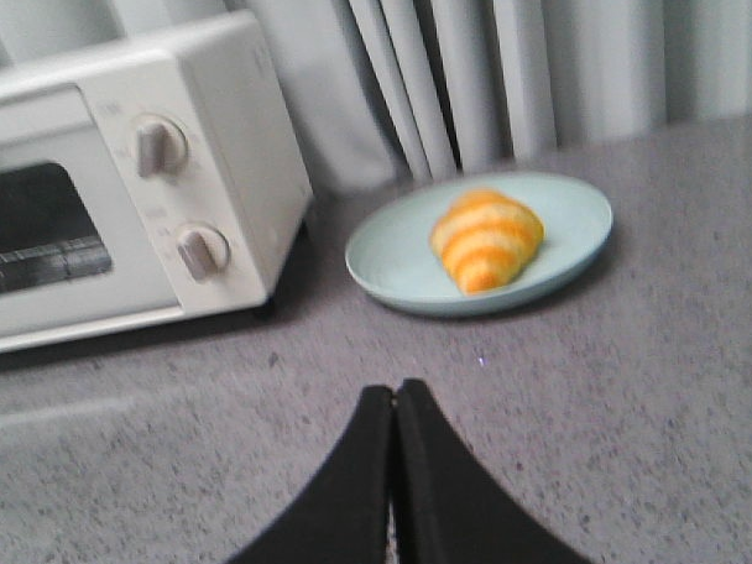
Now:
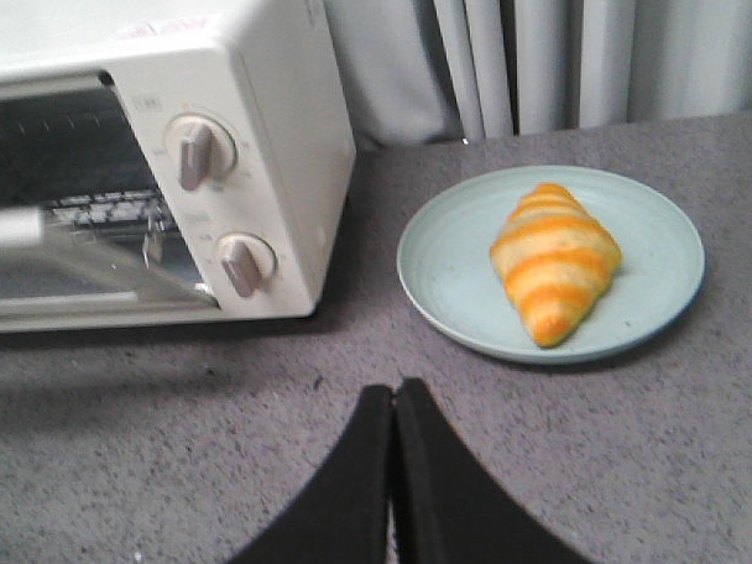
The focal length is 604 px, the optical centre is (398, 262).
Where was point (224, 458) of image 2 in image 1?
[182, 426]
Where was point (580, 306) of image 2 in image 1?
[507, 265]
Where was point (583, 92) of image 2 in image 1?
[512, 129]
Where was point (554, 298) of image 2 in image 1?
[482, 258]
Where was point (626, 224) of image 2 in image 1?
[551, 212]
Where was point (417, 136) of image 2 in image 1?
[371, 184]
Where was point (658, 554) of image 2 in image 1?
[579, 432]
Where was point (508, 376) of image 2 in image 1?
[447, 330]
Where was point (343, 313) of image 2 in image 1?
[299, 310]
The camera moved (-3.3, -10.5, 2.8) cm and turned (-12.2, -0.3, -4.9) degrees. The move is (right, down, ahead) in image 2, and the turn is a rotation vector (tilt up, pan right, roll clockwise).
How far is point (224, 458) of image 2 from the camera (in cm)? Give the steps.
Same point in image 1: (182, 426)
Lens distortion: small
With the camera's turn undone = (182, 426) rotated by (12.2, 0.3, 4.9) degrees = (185, 275)
Disparity in y = 275 - 458 = -183 px
Pixels from centre = 275 - 262 = 13 px
Depth = (focal length × move down - pixels from centre × move ahead) / disparity = (604 × (-10.5) - 13 × 2.8) / (-183) = (-6342 - 36.4) / (-183) = -6378.4 / (-183) = 34.9 cm
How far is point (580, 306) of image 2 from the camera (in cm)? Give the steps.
Same point in image 1: (507, 265)
Lens distortion: small
With the camera's turn undone = (507, 265) rotated by (12.2, 0.3, 4.9) degrees = (517, 144)
Disparity in y = 144 - 306 = -162 px
Pixels from centre = 144 - 262 = -118 px
Depth = (focal length × move down - pixels from centre × move ahead) / disparity = (604 × (-10.5) - (-118) × 2.8) / (-162) = (-6342 - (-330.4)) / (-162) = -6011.6 / (-162) = 37.1 cm
